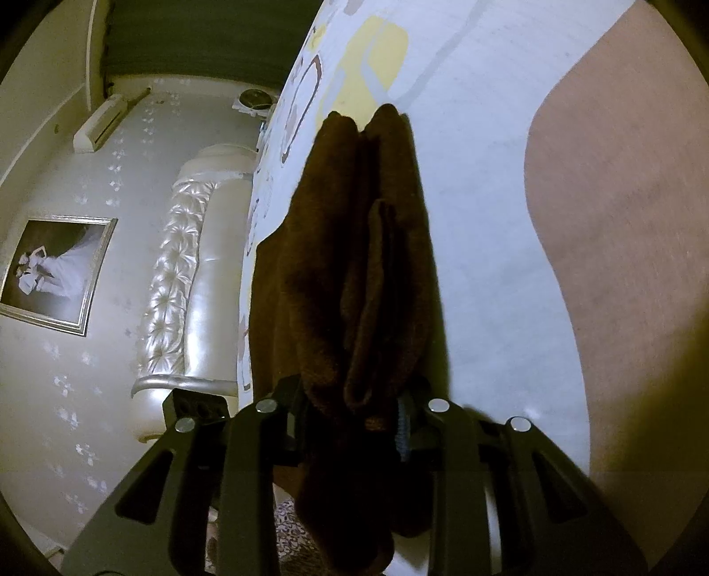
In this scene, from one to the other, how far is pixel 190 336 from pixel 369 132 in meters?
1.225

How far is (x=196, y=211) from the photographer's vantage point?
1.336 m

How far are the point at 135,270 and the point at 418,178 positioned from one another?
72.63 inches

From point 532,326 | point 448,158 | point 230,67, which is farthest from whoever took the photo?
point 230,67

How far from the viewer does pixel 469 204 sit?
9.1cm

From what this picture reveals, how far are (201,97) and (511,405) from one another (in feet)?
10.304

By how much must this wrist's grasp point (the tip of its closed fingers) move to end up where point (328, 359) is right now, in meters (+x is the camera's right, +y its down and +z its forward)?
(-0.010, -0.011, -0.036)

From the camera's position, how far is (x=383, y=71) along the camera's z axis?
156 millimetres

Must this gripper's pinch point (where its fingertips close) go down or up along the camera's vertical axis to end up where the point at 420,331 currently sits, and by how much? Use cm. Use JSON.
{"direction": "up", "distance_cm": 2.0}

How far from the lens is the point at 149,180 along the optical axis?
1520 millimetres

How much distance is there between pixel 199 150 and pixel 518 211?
2.351 m

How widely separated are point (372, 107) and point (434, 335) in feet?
0.539

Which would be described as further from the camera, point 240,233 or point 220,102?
point 220,102

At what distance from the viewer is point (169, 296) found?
1130mm

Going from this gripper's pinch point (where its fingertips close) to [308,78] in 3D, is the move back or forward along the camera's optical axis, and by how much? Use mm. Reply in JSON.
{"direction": "forward", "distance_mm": 320}

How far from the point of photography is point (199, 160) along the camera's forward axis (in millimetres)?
1459

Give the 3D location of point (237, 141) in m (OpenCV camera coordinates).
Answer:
(-0.951, -1.177, 1.855)

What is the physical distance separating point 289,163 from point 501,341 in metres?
0.468

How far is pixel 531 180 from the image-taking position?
0.217 ft

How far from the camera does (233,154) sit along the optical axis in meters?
1.522

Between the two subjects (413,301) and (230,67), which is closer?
(413,301)

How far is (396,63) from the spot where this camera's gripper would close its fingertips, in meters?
0.192

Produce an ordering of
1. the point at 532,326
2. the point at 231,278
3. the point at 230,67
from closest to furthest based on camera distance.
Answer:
1. the point at 532,326
2. the point at 231,278
3. the point at 230,67

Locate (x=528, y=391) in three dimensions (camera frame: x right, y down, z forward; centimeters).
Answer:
(5.0, 3.0, 6.3)

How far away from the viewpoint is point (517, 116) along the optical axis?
0.067m

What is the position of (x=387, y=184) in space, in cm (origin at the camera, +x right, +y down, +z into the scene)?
(1.5, -4.7, 12.0)

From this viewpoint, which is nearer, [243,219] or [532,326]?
[532,326]
